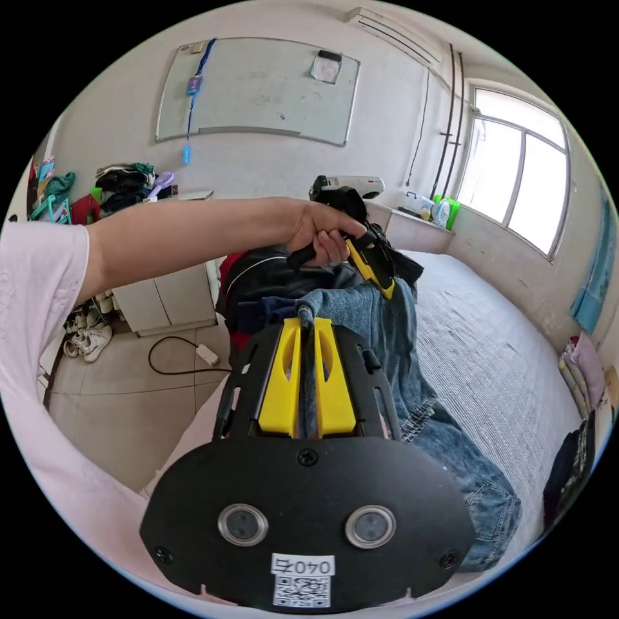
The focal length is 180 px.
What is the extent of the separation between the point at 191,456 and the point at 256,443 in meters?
0.023

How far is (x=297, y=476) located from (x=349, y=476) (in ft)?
0.048

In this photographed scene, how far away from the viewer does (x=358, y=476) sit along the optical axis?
0.038 meters

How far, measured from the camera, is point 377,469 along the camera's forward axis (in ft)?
0.130

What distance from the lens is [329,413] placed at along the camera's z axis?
2.47 inches

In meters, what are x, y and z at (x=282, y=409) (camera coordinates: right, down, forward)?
(-0.011, 0.036, 0.064)

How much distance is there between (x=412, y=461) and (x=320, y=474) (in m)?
0.030

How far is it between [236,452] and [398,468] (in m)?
0.050

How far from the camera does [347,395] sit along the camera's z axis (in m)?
0.069

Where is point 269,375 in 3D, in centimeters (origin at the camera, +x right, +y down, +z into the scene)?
(-1.8, 2.6, 7.6)

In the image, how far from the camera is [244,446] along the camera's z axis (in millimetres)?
45

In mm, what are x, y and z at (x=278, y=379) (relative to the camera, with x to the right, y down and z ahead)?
(-14, 27, 75)

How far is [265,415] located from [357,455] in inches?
1.43

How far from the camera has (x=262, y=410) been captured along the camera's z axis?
6.3cm

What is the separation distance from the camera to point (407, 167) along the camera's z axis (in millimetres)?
1279

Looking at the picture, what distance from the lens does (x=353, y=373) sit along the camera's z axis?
0.078 meters

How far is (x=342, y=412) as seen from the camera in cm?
6.3
